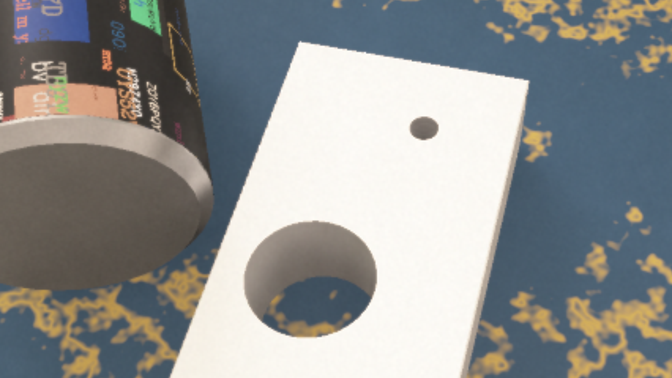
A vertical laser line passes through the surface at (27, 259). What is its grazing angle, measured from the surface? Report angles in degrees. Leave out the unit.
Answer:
0
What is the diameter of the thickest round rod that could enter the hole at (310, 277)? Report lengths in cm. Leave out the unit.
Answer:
3.4
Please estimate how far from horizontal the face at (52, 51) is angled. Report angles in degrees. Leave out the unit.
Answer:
13
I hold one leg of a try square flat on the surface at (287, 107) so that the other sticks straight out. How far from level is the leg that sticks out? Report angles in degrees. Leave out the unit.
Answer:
90
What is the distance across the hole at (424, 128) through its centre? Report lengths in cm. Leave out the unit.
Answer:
0.8
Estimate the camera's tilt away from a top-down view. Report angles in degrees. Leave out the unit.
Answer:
34
